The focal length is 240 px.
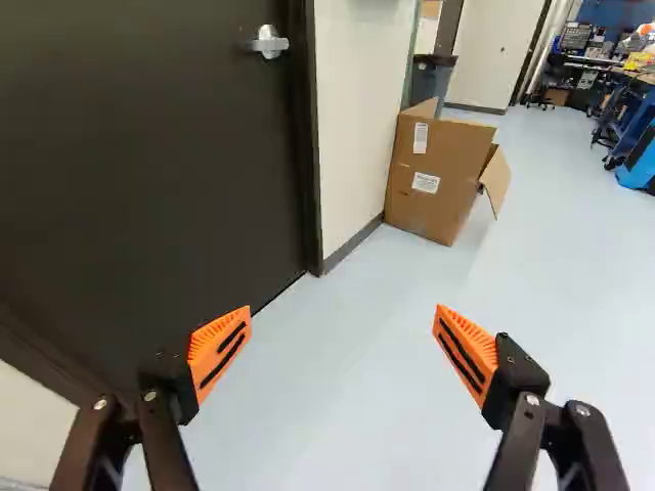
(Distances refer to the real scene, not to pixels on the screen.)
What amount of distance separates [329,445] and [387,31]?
1589 mm

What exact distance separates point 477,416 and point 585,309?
2.977 ft

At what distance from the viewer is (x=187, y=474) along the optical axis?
7.9cm

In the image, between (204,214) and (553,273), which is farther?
(553,273)

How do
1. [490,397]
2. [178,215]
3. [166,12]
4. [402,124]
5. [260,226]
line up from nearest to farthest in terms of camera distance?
1. [490,397]
2. [166,12]
3. [178,215]
4. [260,226]
5. [402,124]

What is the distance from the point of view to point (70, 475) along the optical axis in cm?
7.5

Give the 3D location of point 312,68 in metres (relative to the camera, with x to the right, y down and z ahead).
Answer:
(-0.075, -0.606, 0.775)

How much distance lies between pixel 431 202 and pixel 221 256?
4.013 feet

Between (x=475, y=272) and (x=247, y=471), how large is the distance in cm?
140.2

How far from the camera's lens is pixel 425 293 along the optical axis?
1304 mm

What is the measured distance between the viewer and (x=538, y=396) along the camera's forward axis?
109 mm

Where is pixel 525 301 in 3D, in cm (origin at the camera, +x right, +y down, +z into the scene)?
(98.3, 22.5, 125.8)

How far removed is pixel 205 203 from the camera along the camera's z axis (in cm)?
78.9

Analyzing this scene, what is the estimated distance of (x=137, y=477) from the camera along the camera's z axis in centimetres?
73.8

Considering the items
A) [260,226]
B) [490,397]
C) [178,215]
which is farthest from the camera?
[260,226]

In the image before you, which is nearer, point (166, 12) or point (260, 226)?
point (166, 12)

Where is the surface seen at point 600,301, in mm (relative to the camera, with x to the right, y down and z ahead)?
(1403, 230, 1263)

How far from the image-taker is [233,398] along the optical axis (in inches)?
35.86

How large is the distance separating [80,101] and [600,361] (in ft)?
6.266

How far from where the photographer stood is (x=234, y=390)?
0.932 m

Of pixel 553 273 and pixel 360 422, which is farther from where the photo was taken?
pixel 553 273

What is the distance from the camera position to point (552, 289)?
1.319 m

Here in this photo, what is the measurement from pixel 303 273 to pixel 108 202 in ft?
2.983
